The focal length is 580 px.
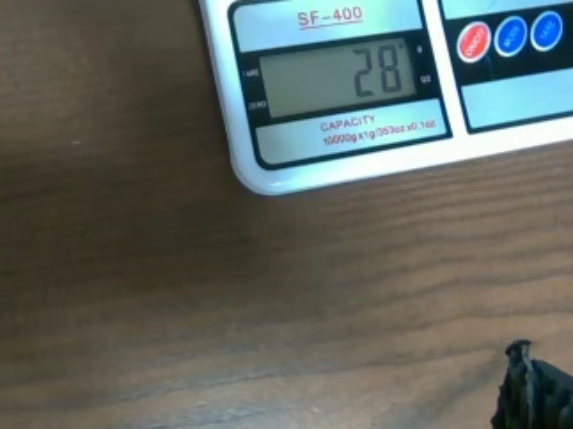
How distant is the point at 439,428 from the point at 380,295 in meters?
0.046

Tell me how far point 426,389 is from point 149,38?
0.150 meters

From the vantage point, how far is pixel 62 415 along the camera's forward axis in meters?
0.168

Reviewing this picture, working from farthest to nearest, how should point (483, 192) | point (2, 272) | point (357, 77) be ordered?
1. point (483, 192)
2. point (357, 77)
3. point (2, 272)

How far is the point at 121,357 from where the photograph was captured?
0.574ft

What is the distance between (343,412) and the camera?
18.8 centimetres

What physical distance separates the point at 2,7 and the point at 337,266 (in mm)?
144

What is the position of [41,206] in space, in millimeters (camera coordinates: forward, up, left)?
(177, 2, 78)

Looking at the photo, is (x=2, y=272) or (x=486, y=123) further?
(x=486, y=123)

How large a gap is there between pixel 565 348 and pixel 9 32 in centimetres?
21.8

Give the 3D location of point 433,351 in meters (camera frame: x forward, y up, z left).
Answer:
(0.198, -0.045, -0.048)

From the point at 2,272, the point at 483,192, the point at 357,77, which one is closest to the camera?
the point at 2,272

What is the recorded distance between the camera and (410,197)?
20.6 cm

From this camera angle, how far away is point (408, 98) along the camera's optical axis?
7.69 inches

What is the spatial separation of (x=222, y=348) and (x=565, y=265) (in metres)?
0.125

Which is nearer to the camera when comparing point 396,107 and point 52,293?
point 52,293

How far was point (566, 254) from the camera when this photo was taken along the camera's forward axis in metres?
0.216

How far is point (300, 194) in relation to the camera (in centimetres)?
19.7

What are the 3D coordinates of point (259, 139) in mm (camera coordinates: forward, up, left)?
(181, 24, 9)

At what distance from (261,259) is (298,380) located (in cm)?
4.0

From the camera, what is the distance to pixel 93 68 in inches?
7.40

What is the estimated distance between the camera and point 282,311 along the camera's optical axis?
189 millimetres
